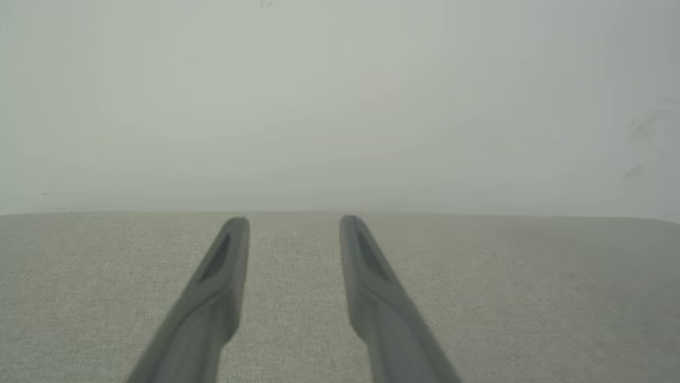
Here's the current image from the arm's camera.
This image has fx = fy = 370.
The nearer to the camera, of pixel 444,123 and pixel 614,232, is pixel 614,232.
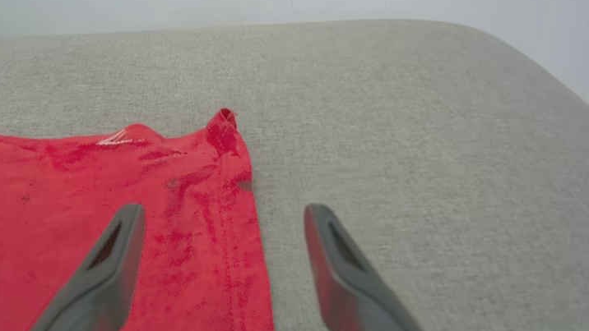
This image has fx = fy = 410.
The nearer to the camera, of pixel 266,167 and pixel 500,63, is pixel 266,167.
